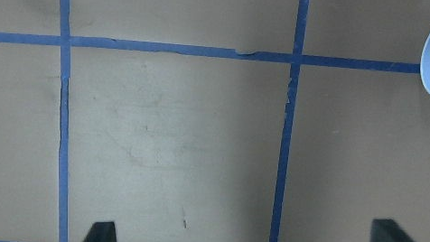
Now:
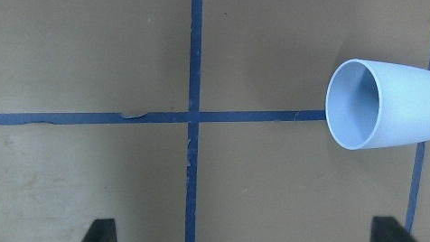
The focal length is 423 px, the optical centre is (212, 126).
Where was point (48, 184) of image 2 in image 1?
[170, 104]
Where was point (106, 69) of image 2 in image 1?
[227, 10]
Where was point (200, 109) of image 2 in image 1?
[303, 52]
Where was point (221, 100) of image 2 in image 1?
[323, 46]
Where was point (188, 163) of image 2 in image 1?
[287, 100]
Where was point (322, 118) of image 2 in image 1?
[416, 71]
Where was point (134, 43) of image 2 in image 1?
out of view
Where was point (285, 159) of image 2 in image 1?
[376, 106]
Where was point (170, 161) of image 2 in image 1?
[272, 96]
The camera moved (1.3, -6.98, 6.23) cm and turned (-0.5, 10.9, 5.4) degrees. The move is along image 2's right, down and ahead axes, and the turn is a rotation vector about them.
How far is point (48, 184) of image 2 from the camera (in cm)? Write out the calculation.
Match in image 1: (170, 104)
Lens distortion: small
With the camera's turn undone = (170, 104) rotated by (0.5, -10.9, -5.4) degrees = (84, 107)
Parallax in y = 107 - 184 = -77 px
Pixels from centre = 107 - 126 = -19 px
Depth = (focal length · move down - pixels from centre · move ahead) / parallax = (423 · (-6.98) - (-19) · 6.23) / (-77) = (-2952.54 - (-118.37)) / (-77) = -2834.17 / (-77) = 36.8 cm
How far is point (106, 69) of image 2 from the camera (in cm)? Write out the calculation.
Match in image 1: (227, 10)
Lens distortion: small
With the camera's turn undone = (227, 10) rotated by (0.5, -10.9, -5.4) degrees = (135, 7)
Parallax in y = 7 - 69 = -62 px
Pixels from centre = 7 - 126 = -119 px
Depth = (focal length · move down - pixels from centre · move ahead) / parallax = (423 · (-6.98) - (-119) · 6.23) / (-62) = (-2952.54 - (-741.37)) / (-62) = -2211.17 / (-62) = 35.7 cm
